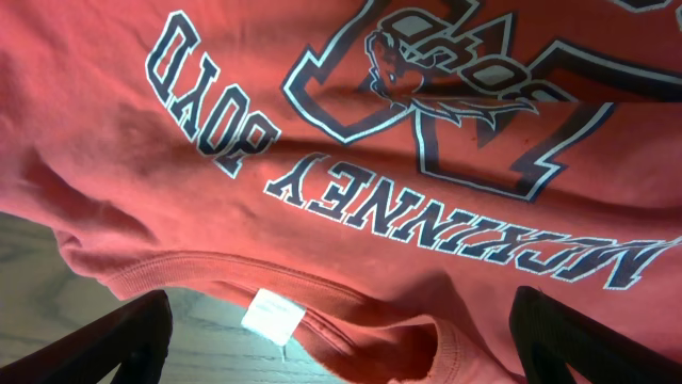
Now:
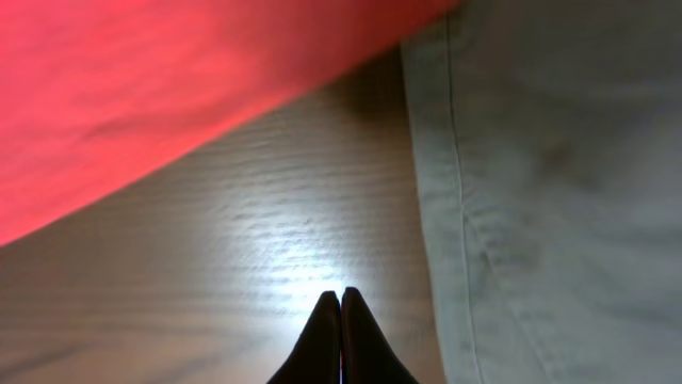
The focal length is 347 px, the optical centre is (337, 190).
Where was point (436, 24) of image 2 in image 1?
out of view
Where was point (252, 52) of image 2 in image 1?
out of view
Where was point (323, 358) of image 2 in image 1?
on the gripper
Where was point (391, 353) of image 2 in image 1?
on the gripper
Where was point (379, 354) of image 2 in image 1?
on the gripper
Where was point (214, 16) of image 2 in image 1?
out of view
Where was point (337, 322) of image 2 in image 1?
on the gripper
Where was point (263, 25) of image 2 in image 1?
out of view
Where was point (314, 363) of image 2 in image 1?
on the gripper
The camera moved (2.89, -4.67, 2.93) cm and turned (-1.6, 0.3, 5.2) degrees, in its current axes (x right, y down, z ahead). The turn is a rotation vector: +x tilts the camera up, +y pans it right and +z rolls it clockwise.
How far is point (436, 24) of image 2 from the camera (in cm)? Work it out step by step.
Match in image 1: out of view, so can't triangulate
Depth by eye ≈ 14.1 cm
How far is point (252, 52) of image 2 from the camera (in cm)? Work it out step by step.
Match in image 1: out of view, so can't triangulate
Depth by eye ≈ 14.7 cm
